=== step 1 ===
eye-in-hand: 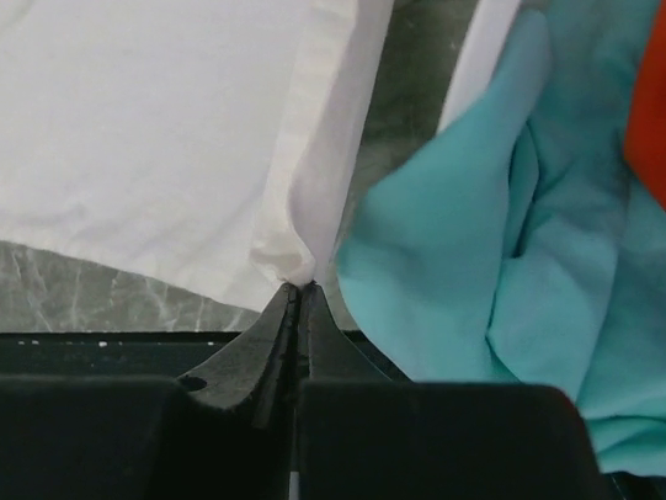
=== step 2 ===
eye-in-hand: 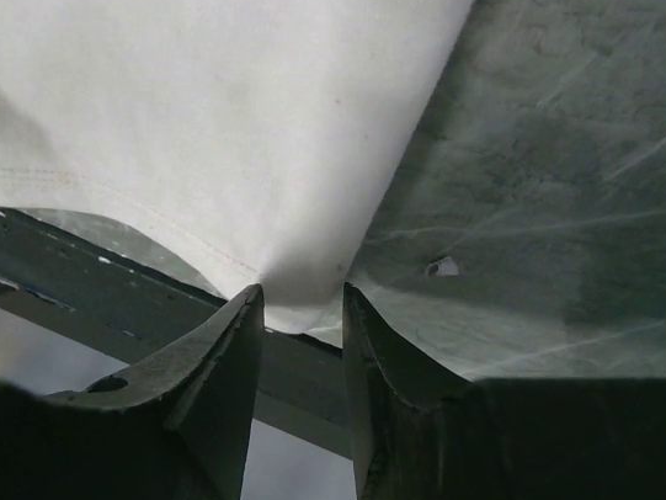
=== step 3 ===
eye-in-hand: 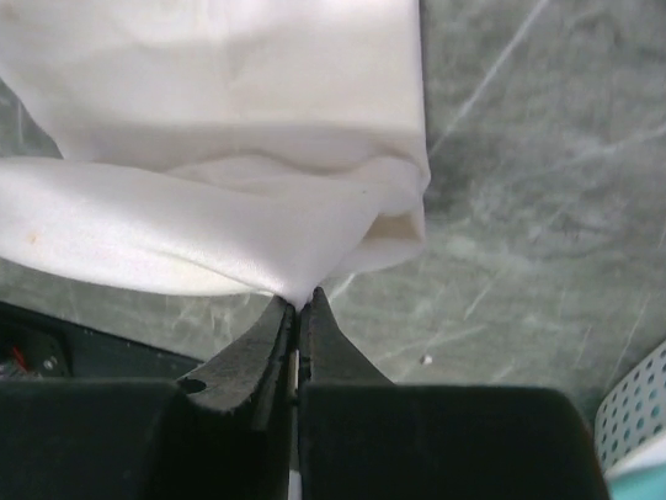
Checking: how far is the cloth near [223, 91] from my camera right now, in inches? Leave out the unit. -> 10.9
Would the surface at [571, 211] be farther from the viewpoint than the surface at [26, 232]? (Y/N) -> Y
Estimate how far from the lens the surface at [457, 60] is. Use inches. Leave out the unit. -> 9.2
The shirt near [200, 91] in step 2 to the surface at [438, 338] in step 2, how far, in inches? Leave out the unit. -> 4.4
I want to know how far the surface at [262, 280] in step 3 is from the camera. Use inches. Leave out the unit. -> 5.9
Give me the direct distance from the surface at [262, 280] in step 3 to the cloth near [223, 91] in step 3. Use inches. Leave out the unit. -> 6.5
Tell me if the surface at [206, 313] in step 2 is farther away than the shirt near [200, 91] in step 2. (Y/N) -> Y
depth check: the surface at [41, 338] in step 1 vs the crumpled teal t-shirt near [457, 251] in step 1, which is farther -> surface at [41, 338] in step 1
